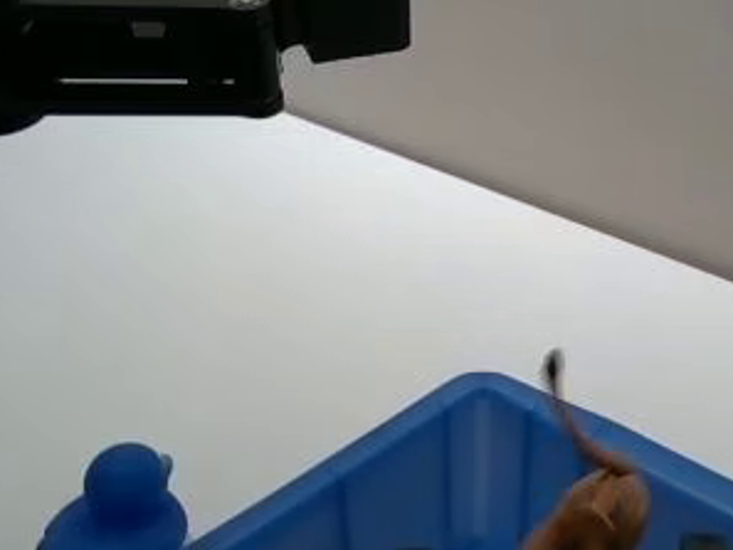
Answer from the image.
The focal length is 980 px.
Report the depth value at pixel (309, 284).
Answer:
53.4 cm
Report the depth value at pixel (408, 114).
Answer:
65.3 cm
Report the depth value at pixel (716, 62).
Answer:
47.7 cm
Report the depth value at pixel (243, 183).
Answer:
63.9 cm
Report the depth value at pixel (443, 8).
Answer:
59.5 cm
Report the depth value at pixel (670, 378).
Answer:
44.1 cm
